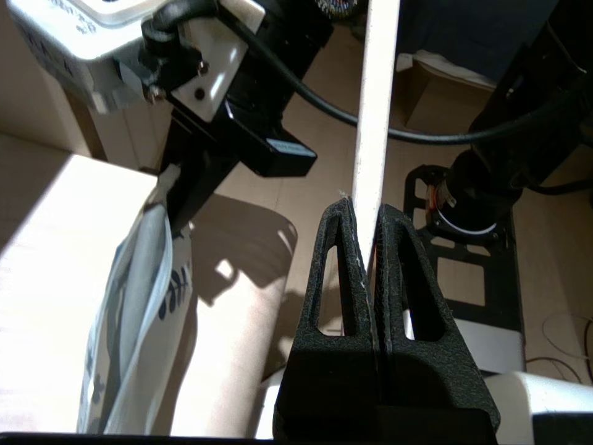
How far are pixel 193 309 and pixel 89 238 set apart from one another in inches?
4.00

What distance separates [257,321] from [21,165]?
236mm

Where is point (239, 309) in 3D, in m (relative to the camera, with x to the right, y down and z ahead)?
(-0.044, 0.069, 0.322)

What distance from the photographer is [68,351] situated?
0.942 feet

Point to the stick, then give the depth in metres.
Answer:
(374, 105), 0.118 metres

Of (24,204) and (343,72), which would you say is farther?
(343,72)

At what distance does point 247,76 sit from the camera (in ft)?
0.645

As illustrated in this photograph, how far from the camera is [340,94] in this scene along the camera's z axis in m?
1.518

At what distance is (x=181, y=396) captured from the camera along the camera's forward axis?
282 mm

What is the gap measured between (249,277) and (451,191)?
10.25 inches

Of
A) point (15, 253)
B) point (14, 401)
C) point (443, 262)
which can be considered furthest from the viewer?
point (443, 262)

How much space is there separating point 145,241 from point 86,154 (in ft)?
0.667

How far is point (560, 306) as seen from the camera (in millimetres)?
1150

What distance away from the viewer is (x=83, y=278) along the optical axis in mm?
315

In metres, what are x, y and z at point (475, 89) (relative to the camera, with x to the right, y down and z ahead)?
(0.589, -0.438, 1.278)

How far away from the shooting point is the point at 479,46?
3.662ft

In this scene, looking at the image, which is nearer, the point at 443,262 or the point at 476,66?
the point at 443,262

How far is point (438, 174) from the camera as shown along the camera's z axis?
519 millimetres
